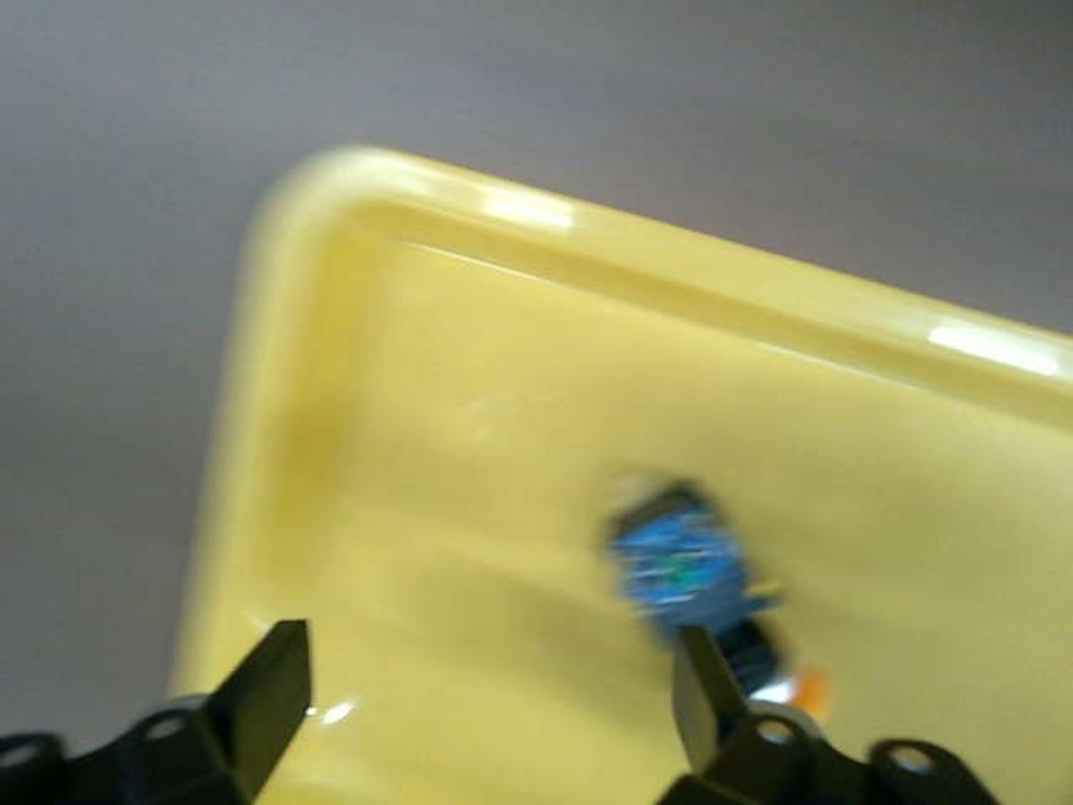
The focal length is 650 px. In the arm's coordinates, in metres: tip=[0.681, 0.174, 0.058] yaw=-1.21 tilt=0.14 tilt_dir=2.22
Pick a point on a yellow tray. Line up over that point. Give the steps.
Yellow tray: pixel (419, 420)
Where the gripper would land: (532, 547)
Gap right in the image ≈ -0.039 m
Gap up in the image ≈ 0.045 m
Image right, in the arm's axes = (cos(yaw), sin(yaw)) = (cos(-1.21), sin(-1.21)) = (0.353, -0.936)
Image up, in the arm's axes = (-sin(yaw), cos(yaw)) = (0.936, 0.353)
Move = gap right * image right + gap up * image up = -0.039 * (0.353, -0.936) + 0.045 * (0.936, 0.353) = (0.028, 0.052) m
Target = tip + move = (0.681, 0.174) + (0.028, 0.052) = (0.709, 0.226) m
Length of the move = sqrt(0.028^2 + 0.052^2) = 0.059 m
Already lined up (within 0.02 m)? 0.059 >= 0.02, so no
